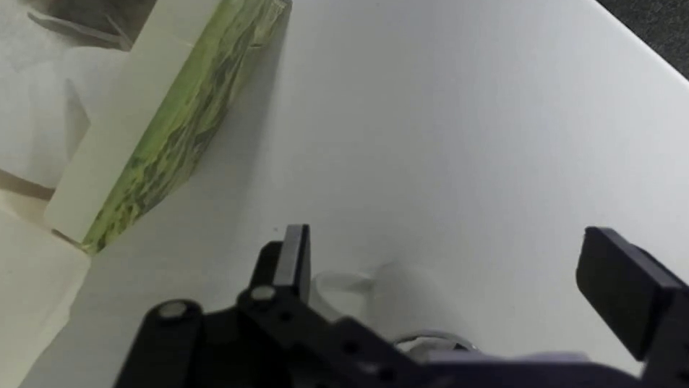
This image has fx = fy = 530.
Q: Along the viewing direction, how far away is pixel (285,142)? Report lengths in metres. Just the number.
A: 0.332
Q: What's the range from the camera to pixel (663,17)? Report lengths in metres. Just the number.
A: 1.239
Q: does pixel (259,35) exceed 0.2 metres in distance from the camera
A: yep
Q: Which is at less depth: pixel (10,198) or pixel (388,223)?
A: pixel (10,198)
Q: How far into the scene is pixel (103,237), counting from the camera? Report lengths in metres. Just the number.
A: 0.220
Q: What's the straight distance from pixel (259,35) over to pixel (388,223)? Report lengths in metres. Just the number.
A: 0.144
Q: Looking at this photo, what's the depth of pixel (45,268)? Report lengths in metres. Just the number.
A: 0.211
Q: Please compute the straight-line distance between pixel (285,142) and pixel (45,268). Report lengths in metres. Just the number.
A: 0.158
